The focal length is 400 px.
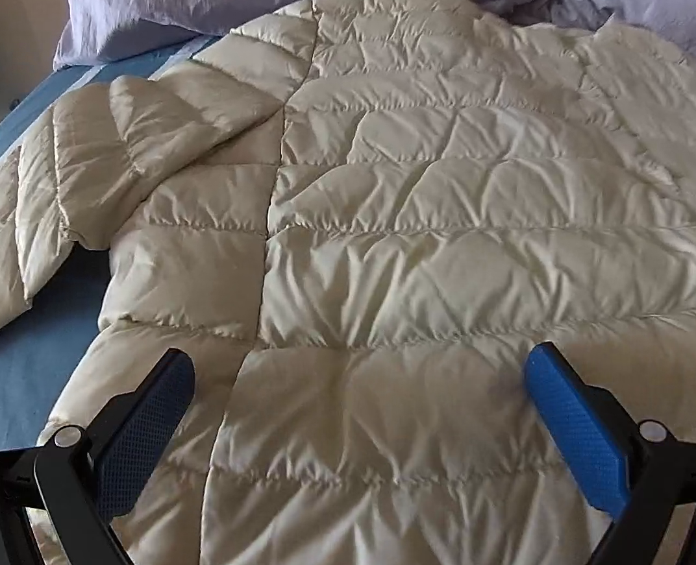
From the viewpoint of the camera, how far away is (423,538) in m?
0.087

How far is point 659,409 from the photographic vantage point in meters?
0.092

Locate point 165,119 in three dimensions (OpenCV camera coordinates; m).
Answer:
(-0.101, -0.086, 0.190)

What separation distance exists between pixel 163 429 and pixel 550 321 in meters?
0.116

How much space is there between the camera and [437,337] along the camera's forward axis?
118 mm

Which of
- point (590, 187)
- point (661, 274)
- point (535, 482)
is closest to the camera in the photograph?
point (535, 482)

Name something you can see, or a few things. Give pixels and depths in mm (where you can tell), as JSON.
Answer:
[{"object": "blue bedsheet", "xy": [6, 397]}, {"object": "cream quilted jacket", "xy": [428, 235], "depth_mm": 140}]

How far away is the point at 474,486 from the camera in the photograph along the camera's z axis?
0.305ft

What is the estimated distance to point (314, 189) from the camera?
0.160 m

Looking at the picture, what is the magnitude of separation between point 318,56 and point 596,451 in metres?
0.260

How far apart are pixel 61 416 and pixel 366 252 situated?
12.4 cm

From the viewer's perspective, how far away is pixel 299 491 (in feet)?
0.320

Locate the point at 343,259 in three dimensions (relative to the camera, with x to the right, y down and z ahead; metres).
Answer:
(-0.002, -0.008, 0.138)

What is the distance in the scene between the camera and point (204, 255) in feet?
0.460

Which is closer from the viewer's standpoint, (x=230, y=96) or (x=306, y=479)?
(x=306, y=479)

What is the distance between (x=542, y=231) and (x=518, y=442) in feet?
0.257

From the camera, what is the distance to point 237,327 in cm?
12.8

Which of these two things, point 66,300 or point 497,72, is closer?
point 66,300
